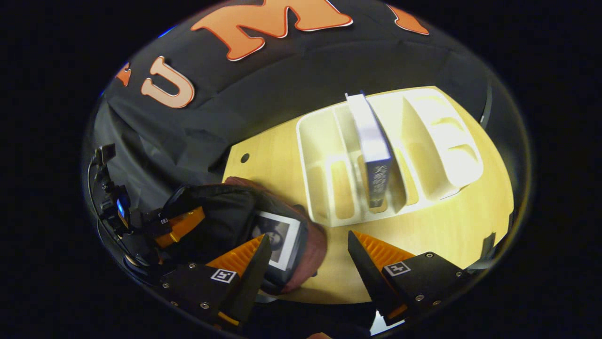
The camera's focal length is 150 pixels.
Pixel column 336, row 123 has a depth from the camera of 30.8 centimetres.
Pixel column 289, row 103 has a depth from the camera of 50.5 centimetres.
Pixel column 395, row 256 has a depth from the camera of 7.7 centimetres.
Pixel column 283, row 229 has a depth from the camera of 36.7 centimetres.
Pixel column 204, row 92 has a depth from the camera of 37.2 centimetres.
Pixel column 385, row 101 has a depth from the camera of 24.6 centimetres.
